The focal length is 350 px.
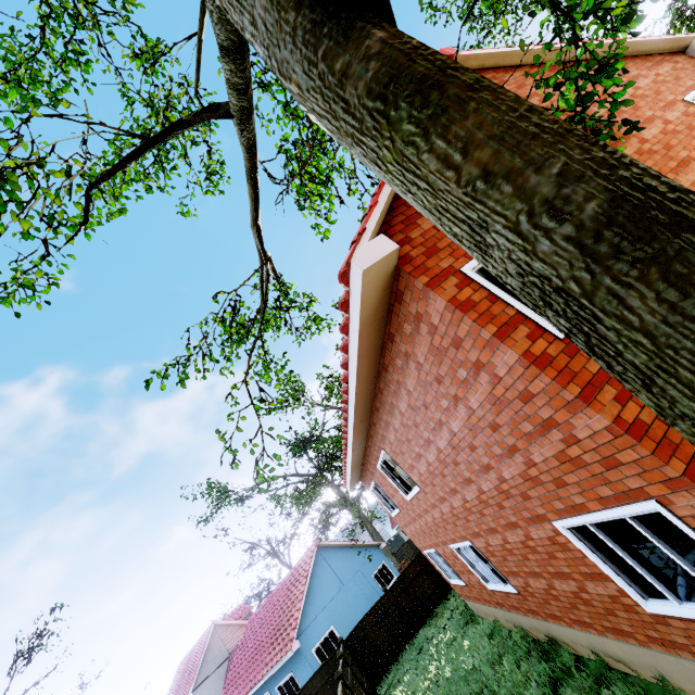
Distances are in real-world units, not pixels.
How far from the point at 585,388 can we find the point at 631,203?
3.01m

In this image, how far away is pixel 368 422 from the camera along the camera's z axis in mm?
9156

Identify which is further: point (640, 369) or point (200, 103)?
point (200, 103)

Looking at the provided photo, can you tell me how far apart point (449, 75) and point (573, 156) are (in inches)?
22.7

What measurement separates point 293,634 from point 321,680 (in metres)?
3.28

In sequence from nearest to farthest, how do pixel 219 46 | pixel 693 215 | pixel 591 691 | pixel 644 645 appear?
pixel 693 215 < pixel 219 46 < pixel 644 645 < pixel 591 691

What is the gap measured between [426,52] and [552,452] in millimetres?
4314

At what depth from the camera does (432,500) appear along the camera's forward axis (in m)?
8.91

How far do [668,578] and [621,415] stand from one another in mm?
4084

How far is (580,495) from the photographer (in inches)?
168

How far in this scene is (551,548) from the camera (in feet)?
18.4

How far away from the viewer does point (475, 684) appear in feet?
30.1

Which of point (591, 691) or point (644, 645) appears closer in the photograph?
point (644, 645)

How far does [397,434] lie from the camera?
8.07m

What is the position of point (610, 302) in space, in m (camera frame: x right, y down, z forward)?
(0.82, -0.14, 1.08)

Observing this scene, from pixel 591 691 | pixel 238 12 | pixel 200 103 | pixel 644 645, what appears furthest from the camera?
pixel 200 103

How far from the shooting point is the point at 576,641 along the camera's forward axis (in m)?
7.07

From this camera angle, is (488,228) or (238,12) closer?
(488,228)

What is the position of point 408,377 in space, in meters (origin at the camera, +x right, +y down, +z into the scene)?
(1.05, 0.51, 5.96)

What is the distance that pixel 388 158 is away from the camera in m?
1.51

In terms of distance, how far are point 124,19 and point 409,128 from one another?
34.7ft

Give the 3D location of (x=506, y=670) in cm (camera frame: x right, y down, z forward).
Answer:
(390, 792, 852)

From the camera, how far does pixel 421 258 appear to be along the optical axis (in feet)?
14.7
